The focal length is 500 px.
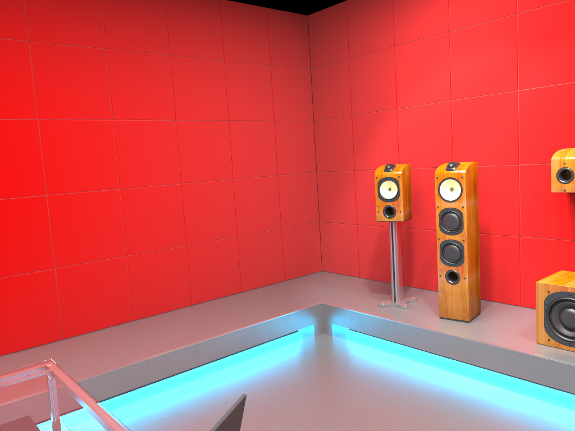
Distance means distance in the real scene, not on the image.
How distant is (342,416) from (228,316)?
1319 mm

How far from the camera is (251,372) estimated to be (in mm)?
3301

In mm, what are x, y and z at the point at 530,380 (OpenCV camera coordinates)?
(1324, 902, 2715)

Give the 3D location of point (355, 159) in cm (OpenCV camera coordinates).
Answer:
(62, -51, 452)

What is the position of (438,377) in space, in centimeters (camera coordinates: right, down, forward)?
(92, 99, 305)

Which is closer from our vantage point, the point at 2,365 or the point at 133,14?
the point at 2,365

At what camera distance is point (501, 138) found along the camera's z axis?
348 cm

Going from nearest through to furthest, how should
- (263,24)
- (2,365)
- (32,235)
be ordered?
(2,365), (32,235), (263,24)

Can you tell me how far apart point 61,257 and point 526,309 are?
3.22 meters

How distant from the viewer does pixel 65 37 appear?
3363 mm

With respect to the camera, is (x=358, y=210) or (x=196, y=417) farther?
(x=358, y=210)

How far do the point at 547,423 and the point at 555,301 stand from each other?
648 mm

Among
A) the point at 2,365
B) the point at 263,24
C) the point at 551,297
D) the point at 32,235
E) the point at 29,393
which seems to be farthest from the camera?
the point at 263,24

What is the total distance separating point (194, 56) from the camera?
13.1 ft

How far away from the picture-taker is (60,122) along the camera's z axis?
3.36 m

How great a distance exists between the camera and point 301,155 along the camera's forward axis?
4787 mm

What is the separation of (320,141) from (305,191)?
0.51 m

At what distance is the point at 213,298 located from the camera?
4.21 metres

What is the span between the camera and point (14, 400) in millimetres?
1542

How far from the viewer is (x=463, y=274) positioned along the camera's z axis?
3232mm

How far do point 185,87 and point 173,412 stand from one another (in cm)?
242

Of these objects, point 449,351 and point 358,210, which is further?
point 358,210

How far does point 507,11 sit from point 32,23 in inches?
124
